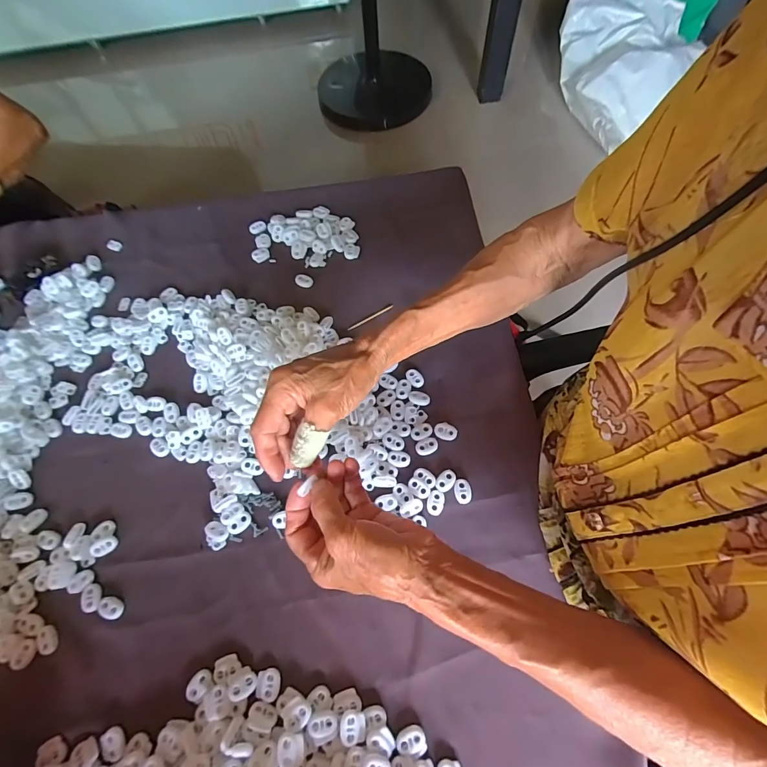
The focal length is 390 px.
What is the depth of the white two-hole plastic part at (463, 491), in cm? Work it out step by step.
Opposite edges: (462, 478), (462, 504)
True span: about 2.5 cm
Span in the image = 504 - 478 = 26 px
Distance = focal length * true span / span in the image = 390 * 2.5 / 26 = 37.5 cm
